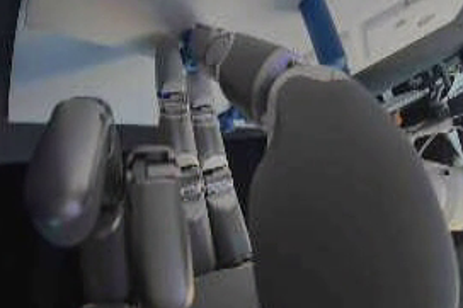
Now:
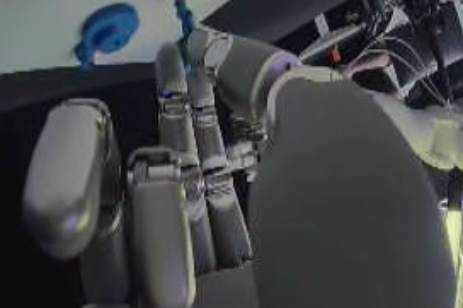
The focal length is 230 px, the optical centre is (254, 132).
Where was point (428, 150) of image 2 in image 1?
out of view
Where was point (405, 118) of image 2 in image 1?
out of view
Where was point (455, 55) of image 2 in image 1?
out of view
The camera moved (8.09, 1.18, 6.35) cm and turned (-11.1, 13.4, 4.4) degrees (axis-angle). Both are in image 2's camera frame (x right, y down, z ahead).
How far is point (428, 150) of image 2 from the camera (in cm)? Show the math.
Same point in image 1: out of view, so can't triangulate
Estimated depth ≈ 42.2 cm
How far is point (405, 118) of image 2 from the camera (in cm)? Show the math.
Same point in image 1: out of view, so can't triangulate
Estimated depth ≈ 40.2 cm
